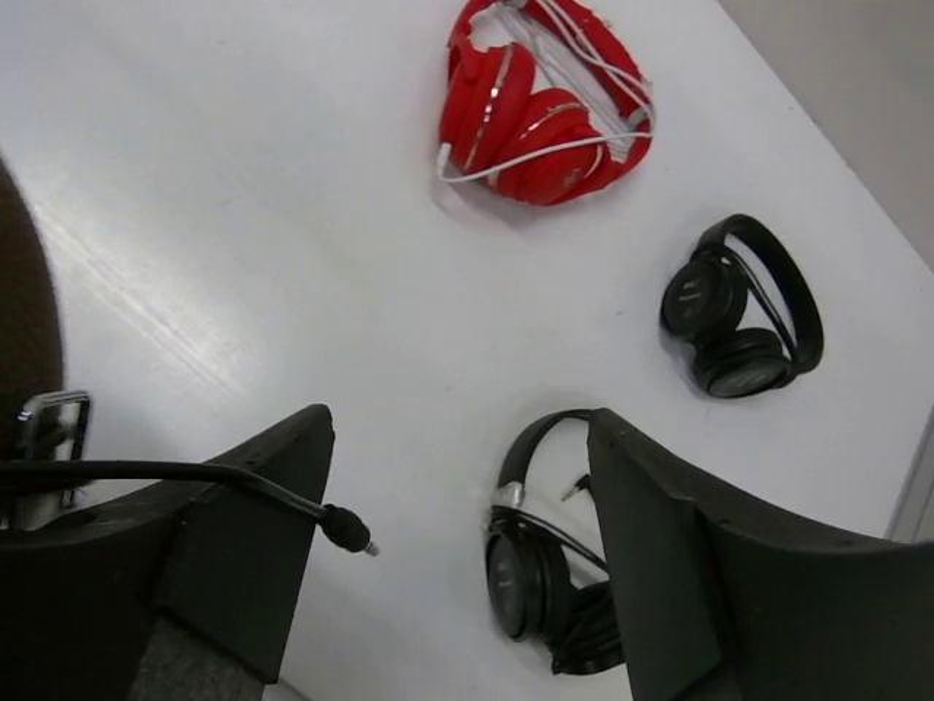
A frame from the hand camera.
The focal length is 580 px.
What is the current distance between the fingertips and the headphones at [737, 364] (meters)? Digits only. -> 0.35
